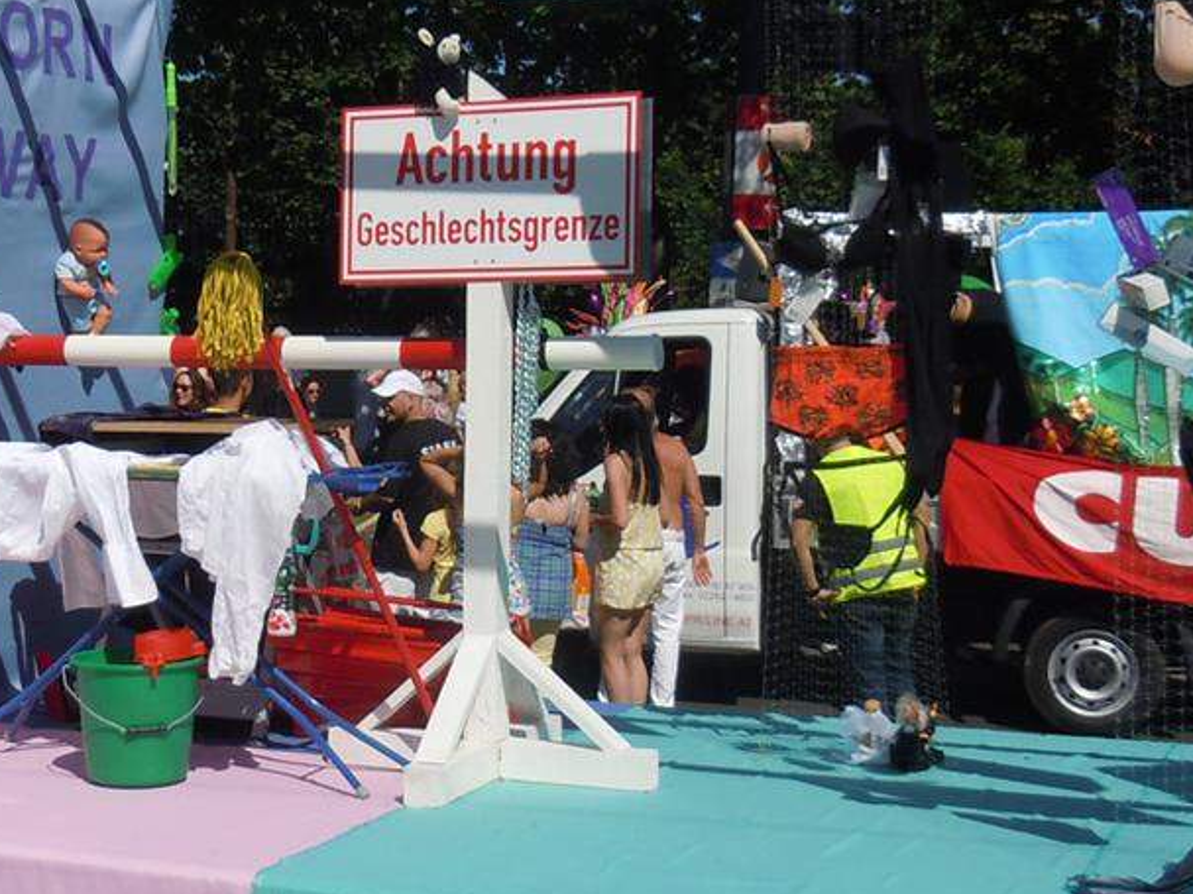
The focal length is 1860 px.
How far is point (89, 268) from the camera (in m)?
6.188
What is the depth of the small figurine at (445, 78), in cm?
509.4
